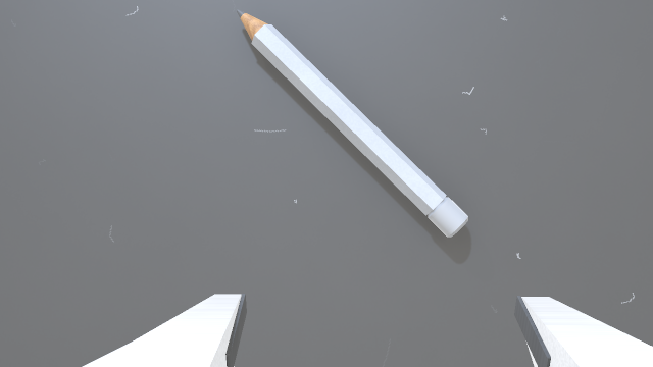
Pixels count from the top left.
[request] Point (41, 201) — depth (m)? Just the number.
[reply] 0.227
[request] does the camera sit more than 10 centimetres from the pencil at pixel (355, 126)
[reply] yes
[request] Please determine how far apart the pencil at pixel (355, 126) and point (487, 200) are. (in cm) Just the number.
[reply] 5.6
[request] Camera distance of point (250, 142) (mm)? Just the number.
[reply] 226
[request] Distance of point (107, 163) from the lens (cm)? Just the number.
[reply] 22.8
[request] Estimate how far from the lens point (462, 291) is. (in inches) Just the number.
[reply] 8.5
